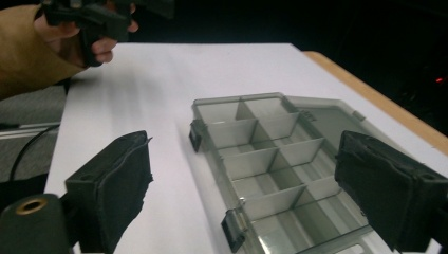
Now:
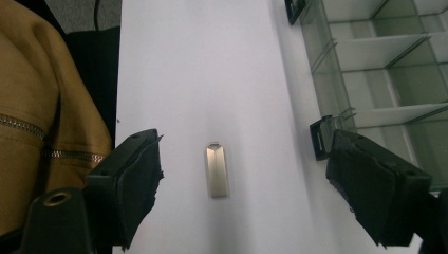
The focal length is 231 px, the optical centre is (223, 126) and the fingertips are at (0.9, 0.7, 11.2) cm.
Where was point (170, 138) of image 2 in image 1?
out of view
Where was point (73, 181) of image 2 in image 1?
out of view
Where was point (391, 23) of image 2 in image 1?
[260, 144]
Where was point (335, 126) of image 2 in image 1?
[235, 218]
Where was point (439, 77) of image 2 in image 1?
[293, 174]
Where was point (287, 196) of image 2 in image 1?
out of view
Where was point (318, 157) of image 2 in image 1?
[232, 248]
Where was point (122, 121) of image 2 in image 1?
out of view
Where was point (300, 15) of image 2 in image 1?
[201, 145]
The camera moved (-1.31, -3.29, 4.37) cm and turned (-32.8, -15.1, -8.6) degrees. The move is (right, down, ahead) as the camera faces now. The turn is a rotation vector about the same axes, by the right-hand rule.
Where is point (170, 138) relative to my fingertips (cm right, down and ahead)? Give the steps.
Same point in image 1: out of view, so can't triangulate
Depth by eye ≈ 17.2 cm
Right of the camera = (x − centre x) × depth ÷ focal length = (170 − 223) × 17.2 ÷ 231 = -3.9 cm
Down from the camera = (y − centre y) × depth ÷ focal length = (138 − 126) × 17.2 ÷ 231 = 0.9 cm
Offset = (right, down, depth) − fingertips = (-3.9, 0.9, 17.2) − (0.9, 0.7, 11.2) = (-4.8, 0.2, 6.0) cm
Between the fingers? no
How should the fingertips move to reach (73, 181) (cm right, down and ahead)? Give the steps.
Same point in image 1: out of view, so can't triangulate
Depth by eye ≈ 21.8 cm
Right of the camera ≈ -14.4 cm
Down from the camera ≈ 5.2 cm
Offset = (right, down, depth) − fingertips = (-14.4, 5.2, 21.8) − (0.9, 0.7, 11.2) = (-15.3, 4.5, 10.6) cm
Between the fingers? no
